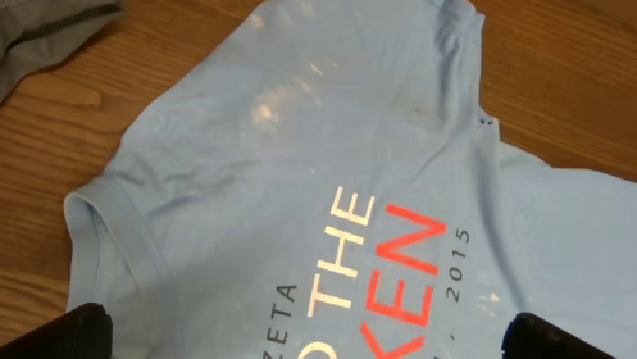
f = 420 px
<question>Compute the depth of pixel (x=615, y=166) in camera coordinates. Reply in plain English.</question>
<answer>Looks like 42.4 cm.</answer>
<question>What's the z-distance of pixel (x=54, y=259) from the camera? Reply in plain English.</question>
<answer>I'd estimate 25.6 cm.</answer>
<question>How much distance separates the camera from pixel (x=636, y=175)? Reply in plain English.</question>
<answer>Roughly 43.3 cm.</answer>
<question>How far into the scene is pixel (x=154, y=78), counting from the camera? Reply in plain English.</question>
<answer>Looks like 28.9 cm.</answer>
